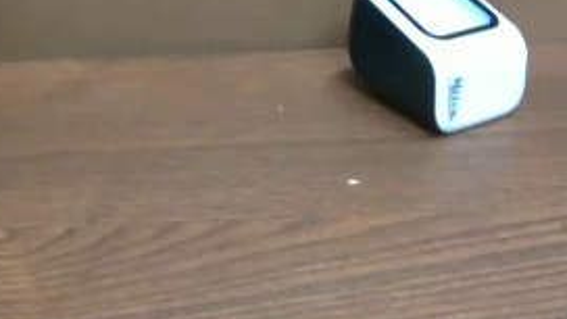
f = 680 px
How much distance separates the camera from point (51, 188), in cm? Reply in plain English.
As far as I can tell, point (51, 188) is 41.9 cm from the camera.
Which of these is closer to the viewer: point (224, 121) or point (67, 180)? Reply in plain English.
Of point (224, 121) and point (67, 180), the shallower in depth is point (67, 180).
From the camera, how far is point (146, 121), in cm? Reply in plain English.
The camera is separated from point (146, 121) by 50.2 cm.
Point (405, 142) — depth, in cm? Reply in plain English.
The distance between the lens and point (405, 142) is 49.3 cm.
Please determine how far apart point (282, 176) and point (224, 121) are. Measure in cm. Reply in plain English.
The direct distance between point (282, 176) and point (224, 121) works out to 8.2 cm.
